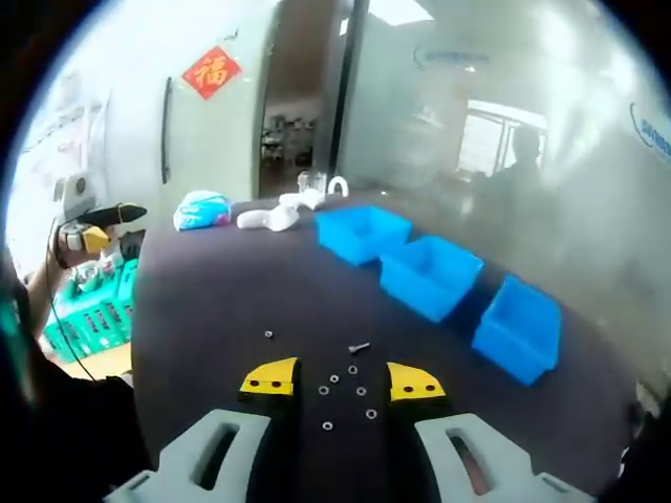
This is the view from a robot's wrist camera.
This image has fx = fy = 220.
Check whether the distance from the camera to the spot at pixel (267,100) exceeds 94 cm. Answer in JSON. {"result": true}
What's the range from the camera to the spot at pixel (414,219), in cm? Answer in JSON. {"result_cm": 64.4}
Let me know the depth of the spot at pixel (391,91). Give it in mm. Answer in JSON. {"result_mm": 553}
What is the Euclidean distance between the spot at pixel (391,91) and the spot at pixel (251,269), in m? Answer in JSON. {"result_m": 0.662}
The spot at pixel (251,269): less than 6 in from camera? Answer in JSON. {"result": false}
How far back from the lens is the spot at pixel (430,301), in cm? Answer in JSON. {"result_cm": 27.3}
